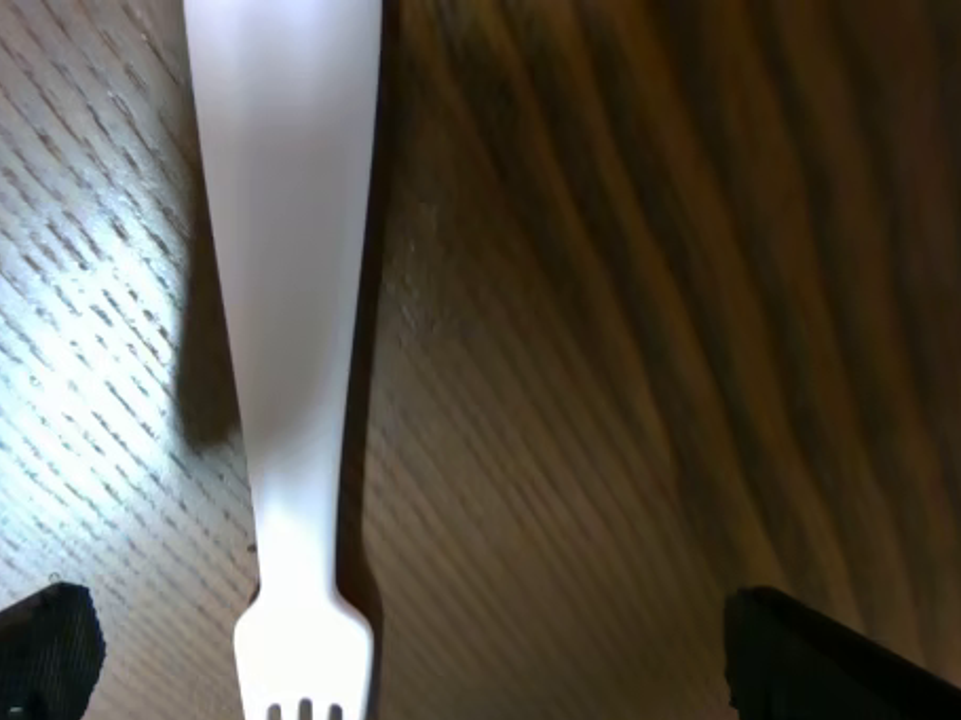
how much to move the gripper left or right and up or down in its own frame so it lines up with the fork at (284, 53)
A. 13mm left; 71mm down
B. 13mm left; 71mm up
B

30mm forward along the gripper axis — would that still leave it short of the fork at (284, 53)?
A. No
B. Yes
A

